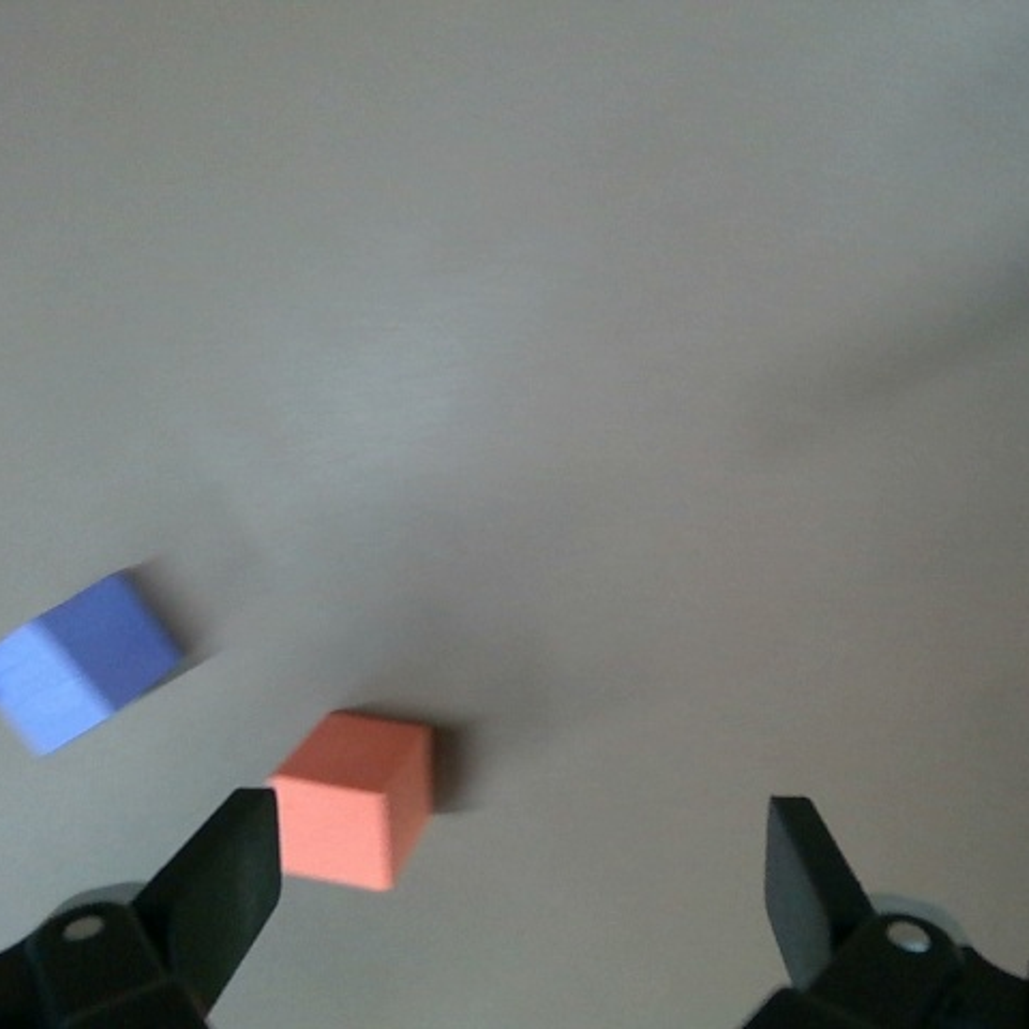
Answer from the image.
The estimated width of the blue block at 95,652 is 6.0 cm.
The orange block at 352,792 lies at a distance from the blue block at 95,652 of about 15.6 cm.
